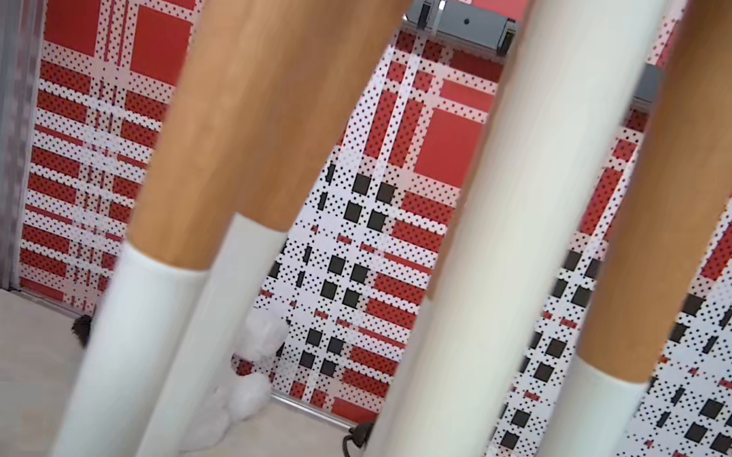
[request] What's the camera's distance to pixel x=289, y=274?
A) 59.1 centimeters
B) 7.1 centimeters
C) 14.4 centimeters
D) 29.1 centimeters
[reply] A
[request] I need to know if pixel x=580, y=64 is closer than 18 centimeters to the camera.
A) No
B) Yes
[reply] B
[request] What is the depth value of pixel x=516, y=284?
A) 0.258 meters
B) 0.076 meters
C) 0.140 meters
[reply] B
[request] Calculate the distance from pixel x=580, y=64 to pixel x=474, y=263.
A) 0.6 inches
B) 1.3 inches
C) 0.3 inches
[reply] B
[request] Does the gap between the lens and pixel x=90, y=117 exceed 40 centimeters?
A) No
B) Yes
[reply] B
